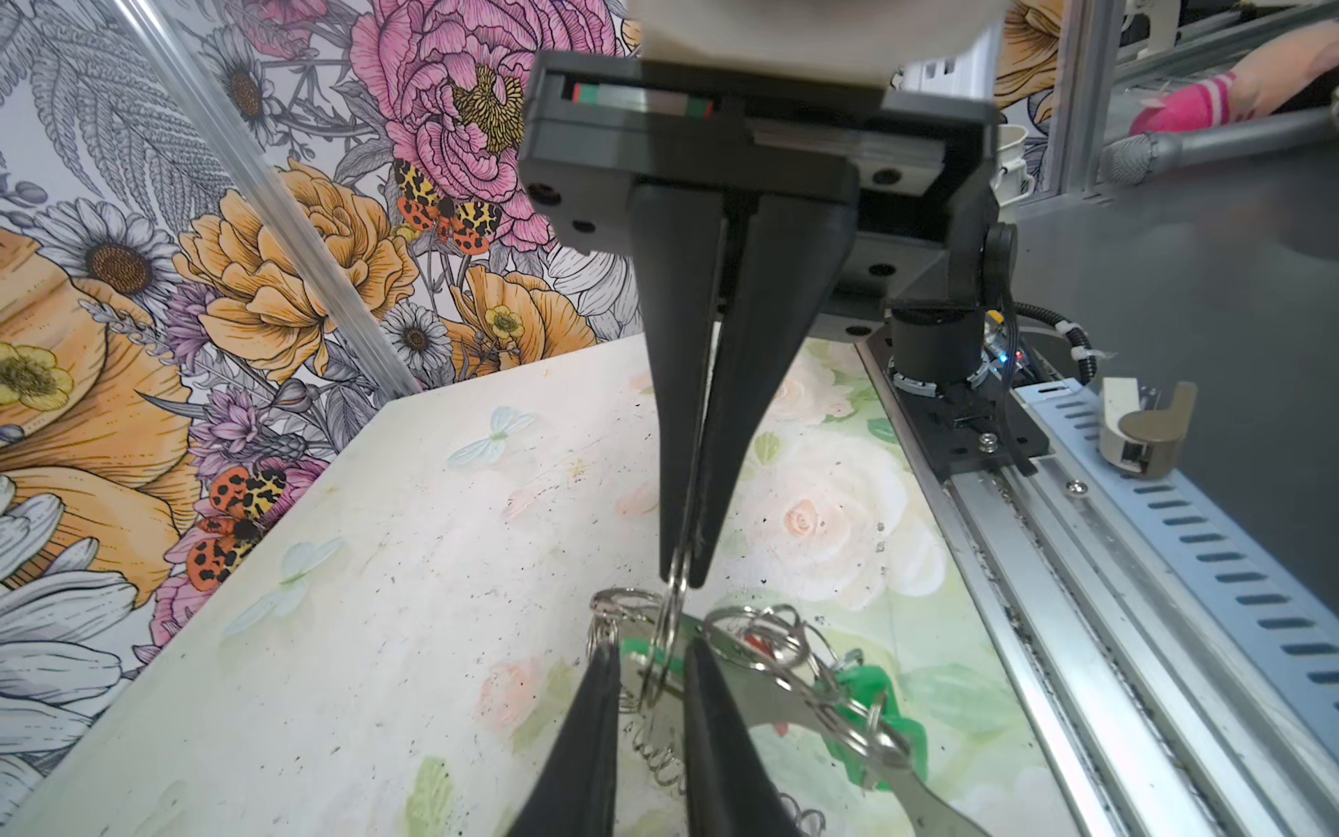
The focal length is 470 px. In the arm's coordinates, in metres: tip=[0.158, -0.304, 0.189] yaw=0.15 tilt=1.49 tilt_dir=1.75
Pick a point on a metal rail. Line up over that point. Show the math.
Metal rail: pixel (1086, 579)
Going straight down, the gripper lands at: (649, 676)
Gap right in the image ≈ 0.180 m
Gap up in the image ≈ 0.109 m
Image right, in the arm's axes = (cos(yaw), sin(yaw)) = (cos(0.15), sin(0.15)) = (0.989, 0.149)
Image up, in the arm's axes = (-sin(yaw), cos(yaw)) = (-0.149, 0.989)
Move = gap right × image right + gap up × image up = 0.180 × (0.989, 0.149) + 0.109 × (-0.149, 0.989) = (0.162, 0.135) m
Target = tip + move = (0.158, -0.304) + (0.162, 0.135) = (0.320, -0.169) m
Length of the move = √(0.162² + 0.135²) = 0.211 m
Already lined up (within 0.02 m)? 0.211 ≥ 0.02, so no
